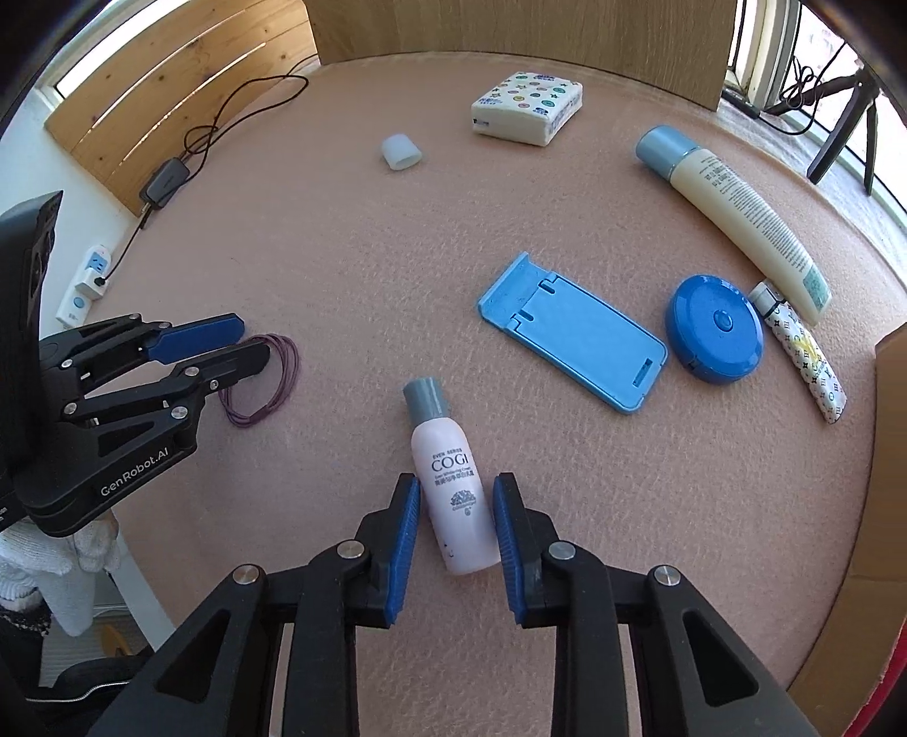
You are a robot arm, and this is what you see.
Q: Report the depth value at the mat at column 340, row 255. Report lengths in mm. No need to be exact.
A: Roughly 177 millimetres from the viewpoint.
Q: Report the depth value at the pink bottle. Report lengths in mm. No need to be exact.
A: Roughly 113 millimetres from the viewpoint.
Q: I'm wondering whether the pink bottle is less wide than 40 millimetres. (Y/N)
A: Y
